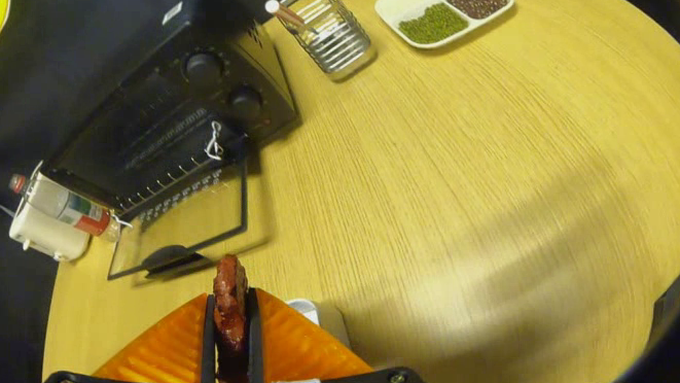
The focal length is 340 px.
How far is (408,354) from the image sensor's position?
0.211 metres

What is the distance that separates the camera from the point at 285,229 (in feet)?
1.035

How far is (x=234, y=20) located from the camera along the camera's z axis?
0.330 meters

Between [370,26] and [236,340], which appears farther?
[370,26]

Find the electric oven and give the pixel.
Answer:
(181, 110)

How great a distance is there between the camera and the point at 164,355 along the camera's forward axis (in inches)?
3.18

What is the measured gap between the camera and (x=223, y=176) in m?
0.349

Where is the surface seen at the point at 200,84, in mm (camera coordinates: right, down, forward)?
(-125, -112, 269)

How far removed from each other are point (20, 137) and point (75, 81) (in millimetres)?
295

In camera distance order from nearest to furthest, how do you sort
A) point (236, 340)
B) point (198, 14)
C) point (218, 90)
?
point (236, 340) → point (198, 14) → point (218, 90)

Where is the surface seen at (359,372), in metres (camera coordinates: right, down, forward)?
(0.011, 0.061, 0.087)

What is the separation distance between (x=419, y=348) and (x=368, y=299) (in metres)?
0.063

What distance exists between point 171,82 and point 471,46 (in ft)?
1.015

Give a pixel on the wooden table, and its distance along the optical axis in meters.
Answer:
(490, 131), 0.258 meters

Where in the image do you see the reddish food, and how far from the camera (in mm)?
(229, 301), 110 mm

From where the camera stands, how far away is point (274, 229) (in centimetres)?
32.3

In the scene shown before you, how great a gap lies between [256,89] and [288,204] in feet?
0.447

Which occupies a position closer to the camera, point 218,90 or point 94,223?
point 218,90

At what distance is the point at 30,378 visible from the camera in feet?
1.843

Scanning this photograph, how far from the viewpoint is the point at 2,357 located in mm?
522
